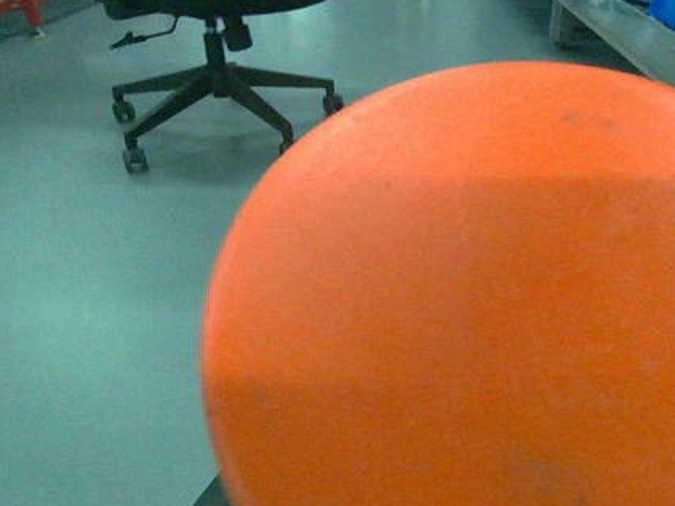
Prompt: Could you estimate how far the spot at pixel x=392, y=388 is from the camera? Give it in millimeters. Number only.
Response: 62

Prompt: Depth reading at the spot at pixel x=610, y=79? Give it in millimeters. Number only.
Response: 79

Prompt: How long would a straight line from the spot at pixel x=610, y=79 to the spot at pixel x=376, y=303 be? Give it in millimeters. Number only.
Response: 44

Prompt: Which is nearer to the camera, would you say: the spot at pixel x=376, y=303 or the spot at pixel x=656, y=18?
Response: spot at pixel x=376, y=303

